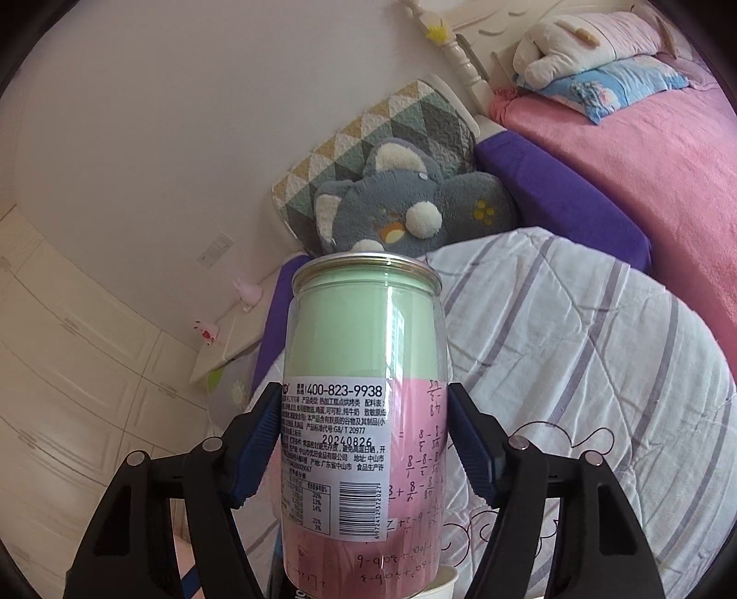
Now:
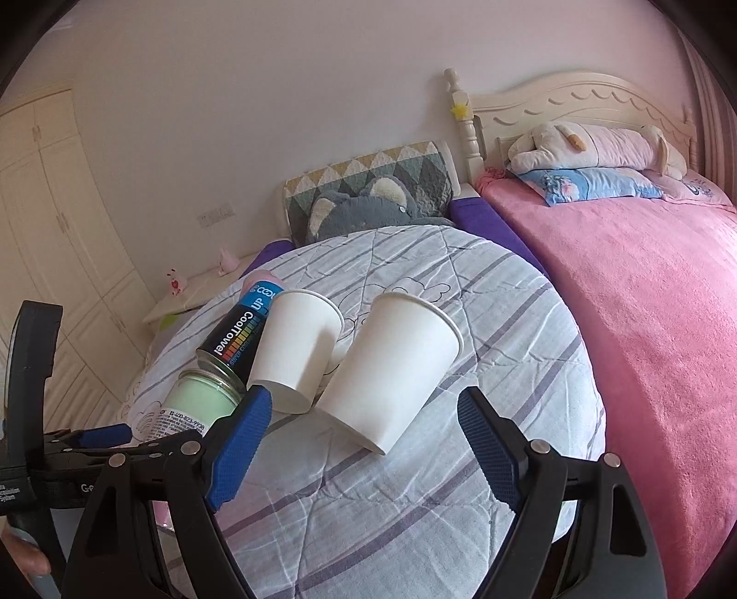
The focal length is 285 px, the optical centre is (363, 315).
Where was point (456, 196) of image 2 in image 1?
[479, 137]
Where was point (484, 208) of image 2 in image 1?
[523, 146]
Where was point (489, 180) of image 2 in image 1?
[504, 105]
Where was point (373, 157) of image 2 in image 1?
[359, 123]
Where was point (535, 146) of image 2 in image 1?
[542, 52]
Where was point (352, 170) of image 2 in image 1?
[341, 148]
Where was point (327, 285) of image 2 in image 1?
hidden
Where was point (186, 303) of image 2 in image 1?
[225, 351]
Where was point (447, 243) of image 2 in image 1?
[570, 293]
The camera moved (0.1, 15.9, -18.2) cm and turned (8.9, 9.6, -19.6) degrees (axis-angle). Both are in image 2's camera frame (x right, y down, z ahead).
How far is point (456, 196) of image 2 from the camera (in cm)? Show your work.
Match in image 1: (479, 137)
Lens distortion: too large to triangulate
Depth ≈ 95.3 cm
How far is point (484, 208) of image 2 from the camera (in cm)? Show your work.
Match in image 1: (523, 146)
Lens distortion: too large to triangulate
Depth ≈ 80.3 cm
